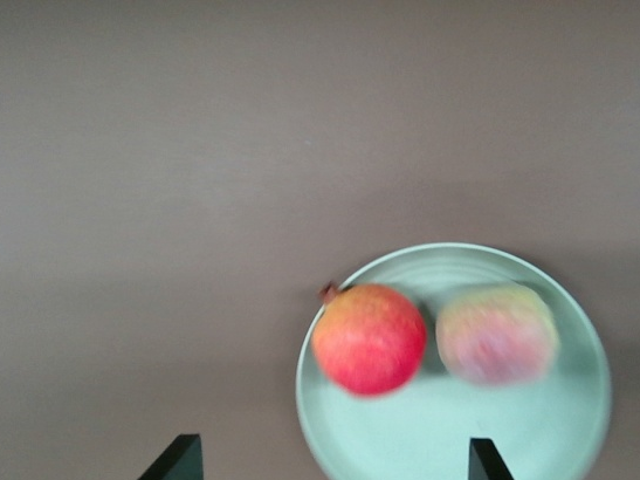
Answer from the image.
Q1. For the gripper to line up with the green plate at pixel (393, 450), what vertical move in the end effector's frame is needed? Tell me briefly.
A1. Move 9.8 centimeters down.

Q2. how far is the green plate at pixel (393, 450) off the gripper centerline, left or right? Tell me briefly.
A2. Probably 3.2 centimeters right.

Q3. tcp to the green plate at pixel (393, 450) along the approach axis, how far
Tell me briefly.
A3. Close to 19.0 centimeters.

